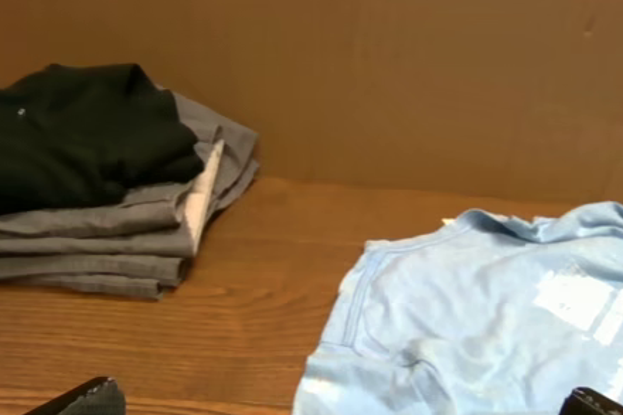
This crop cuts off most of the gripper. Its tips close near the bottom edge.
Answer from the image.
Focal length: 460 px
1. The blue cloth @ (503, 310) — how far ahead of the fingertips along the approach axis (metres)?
About 0.269m.
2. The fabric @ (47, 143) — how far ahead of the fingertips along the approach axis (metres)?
About 0.309m.
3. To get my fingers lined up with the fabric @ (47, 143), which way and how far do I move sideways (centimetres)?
Best guess: 25.1cm left.
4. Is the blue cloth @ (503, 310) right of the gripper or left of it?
Right, as far as I can tell.
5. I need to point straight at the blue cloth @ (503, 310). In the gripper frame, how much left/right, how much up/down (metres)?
Go 0.140m right and 0.161m down.
